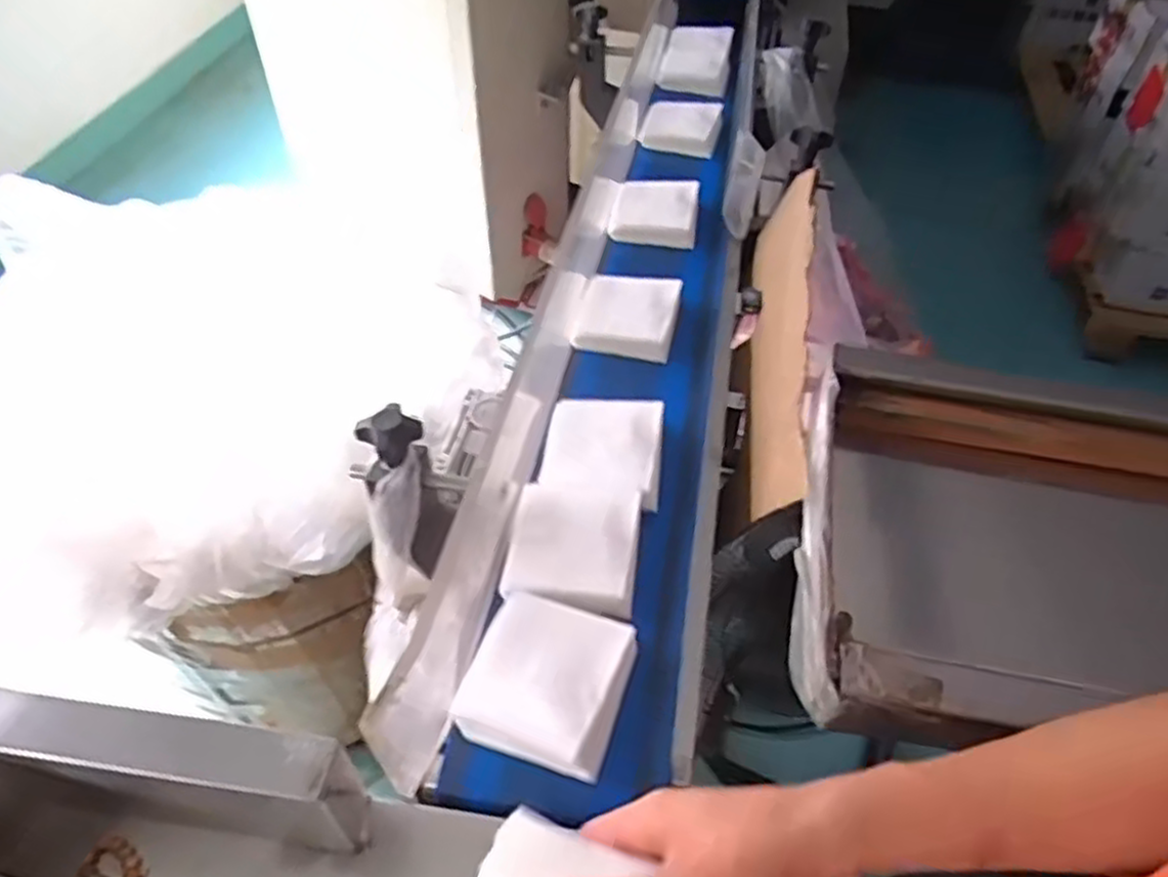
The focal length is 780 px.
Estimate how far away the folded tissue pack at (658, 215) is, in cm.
91.4
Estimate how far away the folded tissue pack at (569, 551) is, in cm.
58.2
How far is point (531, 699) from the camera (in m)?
0.511
